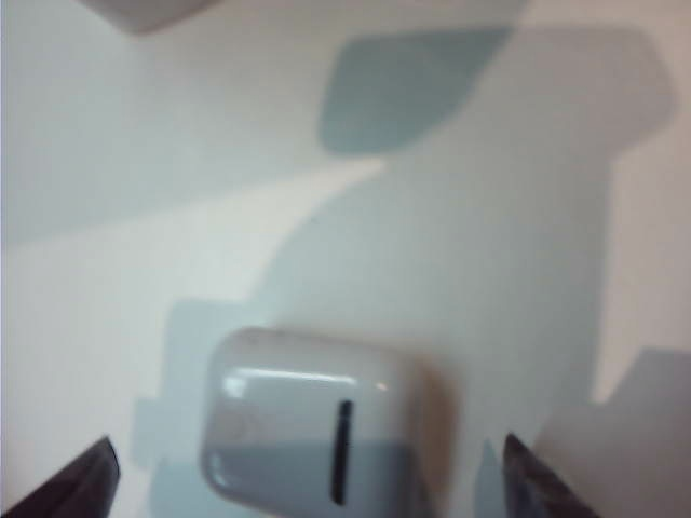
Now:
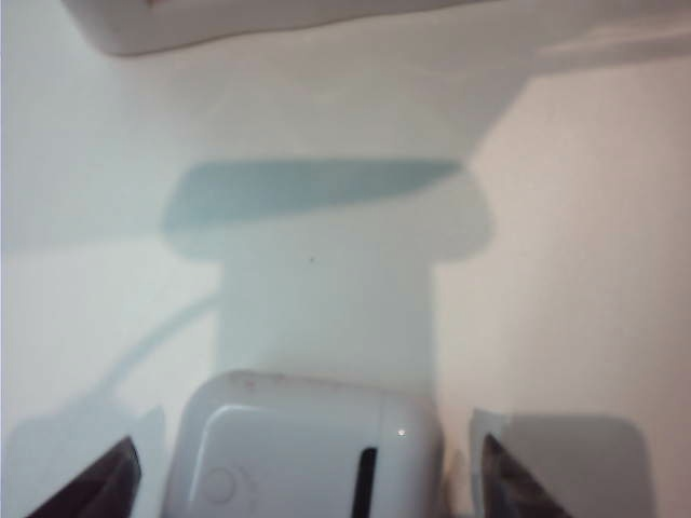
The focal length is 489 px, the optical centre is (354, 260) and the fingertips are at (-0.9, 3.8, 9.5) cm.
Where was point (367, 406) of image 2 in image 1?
[348, 359]
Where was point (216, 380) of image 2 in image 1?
[230, 336]
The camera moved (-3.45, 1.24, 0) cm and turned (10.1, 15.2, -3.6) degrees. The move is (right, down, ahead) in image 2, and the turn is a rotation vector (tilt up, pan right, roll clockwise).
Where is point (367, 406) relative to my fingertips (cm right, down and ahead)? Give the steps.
Match in image 1: (348, 359)
Lens distortion: small
Without the rotation = (348, 359) rotated by (-10.1, -15.2, 3.6) degrees = (200, 455)
Shift in x = 200 − 367 = -167 px
Pixels from centre = 200 − 354 = -154 px
Depth = (focal length × move right − pixels from centre × move ahead) ÷ shift = (489 × (-3.45) − (-154) × 0) ÷ (-167) = (-1687.05 − 0) ÷ (-167) = -1687.05 ÷ (-167) = 10.1 cm
Right of the camera = (x − centre x) × depth ÷ focal length = (367 − 354) × 10.1 ÷ 489 = 0.3 cm
Down from the camera = (y − centre y) × depth ÷ focal length = (406 − 260) × 10.1 ÷ 489 = 3.0 cm
From the fingertips = (right, down, depth) − fingertips = (0.3, 3.0, 10.1) − (-0.9, 3.8, 9.5) = (1.2, -0.8, 0.6) cm
Between the fingers? maybe
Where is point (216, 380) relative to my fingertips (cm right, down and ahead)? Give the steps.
Match in image 1: (230, 336)
Lens distortion: small
Without the rotation = (230, 336) rotated by (-10.1, -15.2, 3.6) degrees = (59, 429)
Shift in x = 59 − 216 = -157 px
Pixels from centre = 59 − 354 = -295 px
Depth = (focal length × move right − pixels from centre × move ahead) ÷ shift = (489 × (-3.45) − (-295) × 0) ÷ (-157) = (-1687.05 − 0) ÷ (-157) = -1687.05 ÷ (-157) = 10.7 cm
Right of the camera = (x − centre x) × depth ÷ focal length = (216 − 354) × 10.7 ÷ 489 = -3.0 cm
Down from the camera = (y − centre y) × depth ÷ focal length = (380 − 260) × 10.7 ÷ 489 = 2.6 cm
From the fingertips = (right, down, depth) − fingertips = (-3.0, 2.6, 10.7) − (-0.9, 3.8, 9.5) = (-2.1, -1.2, 1.2) cm
Between the fingers? no
